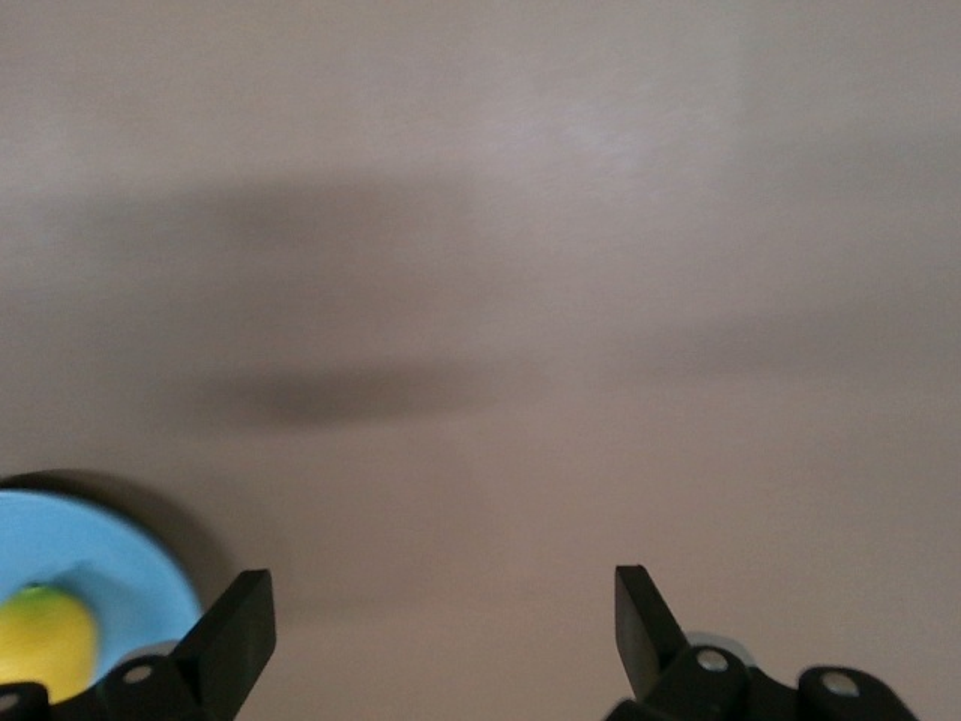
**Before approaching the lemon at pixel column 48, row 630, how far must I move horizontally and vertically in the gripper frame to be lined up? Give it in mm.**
Left: 240 millimeters / down: 114 millimeters.

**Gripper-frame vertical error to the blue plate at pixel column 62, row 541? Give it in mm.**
Down: 71 millimeters.

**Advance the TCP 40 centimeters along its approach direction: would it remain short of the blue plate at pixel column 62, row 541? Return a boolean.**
False

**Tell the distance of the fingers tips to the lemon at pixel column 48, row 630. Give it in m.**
0.311 meters.

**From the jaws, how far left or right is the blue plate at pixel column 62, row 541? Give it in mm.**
Left: 246 millimeters.

